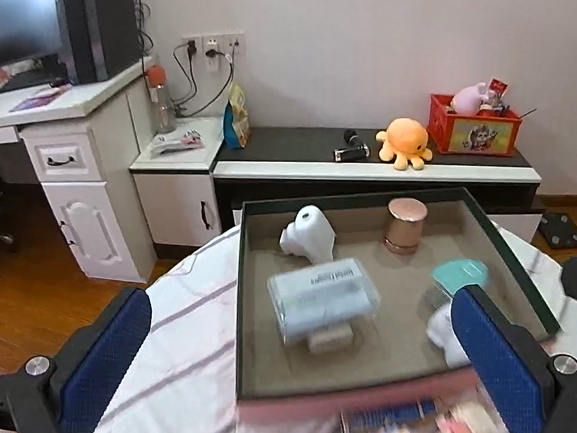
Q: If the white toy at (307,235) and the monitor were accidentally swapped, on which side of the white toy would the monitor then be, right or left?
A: Right
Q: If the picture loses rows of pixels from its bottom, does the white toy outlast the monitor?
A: No
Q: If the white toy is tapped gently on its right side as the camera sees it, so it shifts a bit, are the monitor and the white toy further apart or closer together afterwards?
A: Closer together
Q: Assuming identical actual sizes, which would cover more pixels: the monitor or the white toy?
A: The white toy
